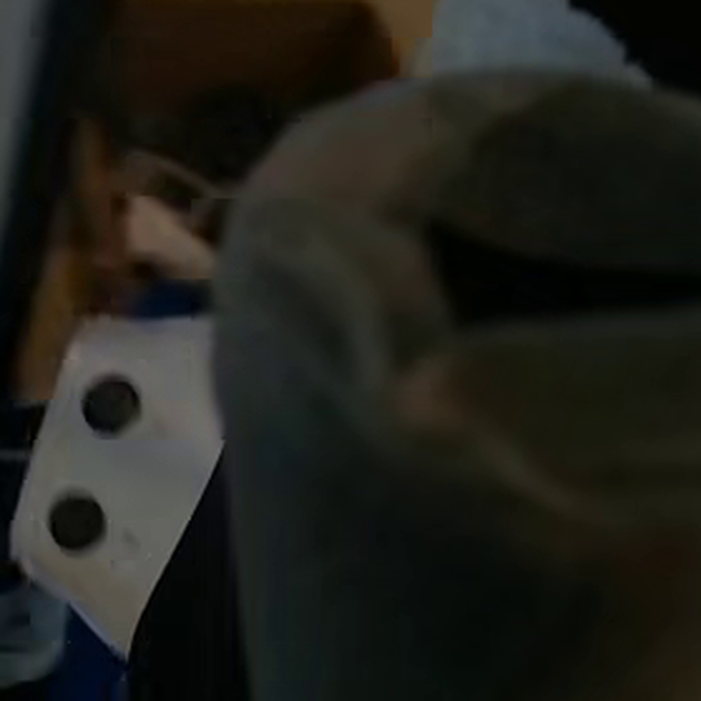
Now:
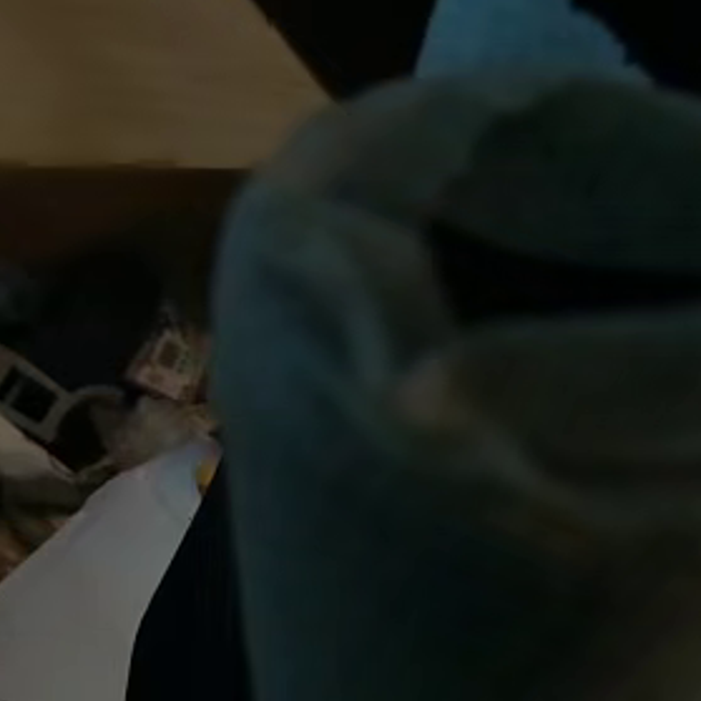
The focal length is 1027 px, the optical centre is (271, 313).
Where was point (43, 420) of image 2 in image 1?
[192, 212]
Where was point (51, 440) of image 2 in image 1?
[199, 226]
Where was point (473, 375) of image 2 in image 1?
on the gripper
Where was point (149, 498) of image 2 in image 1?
hidden
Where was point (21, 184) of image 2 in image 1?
[164, 11]
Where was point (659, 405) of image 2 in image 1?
on the gripper
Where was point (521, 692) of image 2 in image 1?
on the gripper
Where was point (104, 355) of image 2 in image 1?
[235, 170]
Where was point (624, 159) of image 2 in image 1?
on the gripper
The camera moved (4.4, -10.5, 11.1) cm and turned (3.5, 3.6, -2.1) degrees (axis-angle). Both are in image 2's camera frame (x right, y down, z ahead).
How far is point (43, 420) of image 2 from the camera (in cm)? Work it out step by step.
Match in image 1: (192, 212)
Lens distortion: small
With the camera's turn undone = (192, 212) rotated by (-3.5, -3.6, 2.1) degrees = (130, 271)
Shift in y = 271 − 420 = -149 px
Pixels from centre = 271 − 313 = -42 px
Depth = (focal length × move down − pixels from centre × move ahead) ÷ shift = (1027 × (-10.5) − (-42) × 11.1) ÷ (-149) = (-10783.5 − (-466.2)) ÷ (-149) = -10317.3 ÷ (-149) = 69.2 cm
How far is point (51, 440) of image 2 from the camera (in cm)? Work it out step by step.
Match in image 1: (199, 226)
Lens distortion: small
With the camera's turn undone = (199, 226) rotated by (-3.5, -3.6, 2.1) degrees = (136, 285)
Shift in y = 285 − 440 = -155 px
Pixels from centre = 285 − 313 = -28 px
Depth = (focal length × move down − pixels from centre × move ahead) ÷ shift = (1027 × (-10.5) − (-28) × 11.1) ÷ (-155) = (-10783.5 − (-310.8)) ÷ (-155) = -10472.7 ÷ (-155) = 67.6 cm
